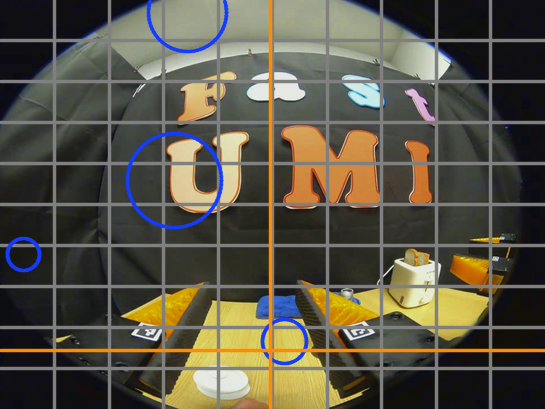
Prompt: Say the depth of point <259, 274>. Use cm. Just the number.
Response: 59.0

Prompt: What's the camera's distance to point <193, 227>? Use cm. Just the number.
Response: 58.0

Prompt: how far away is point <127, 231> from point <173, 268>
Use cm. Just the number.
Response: 24.7

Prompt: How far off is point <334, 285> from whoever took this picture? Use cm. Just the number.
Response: 59.4

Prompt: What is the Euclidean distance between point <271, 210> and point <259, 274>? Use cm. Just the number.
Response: 25.9

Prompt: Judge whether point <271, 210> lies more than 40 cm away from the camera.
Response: yes

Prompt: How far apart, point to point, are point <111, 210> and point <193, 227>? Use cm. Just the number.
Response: 37.2

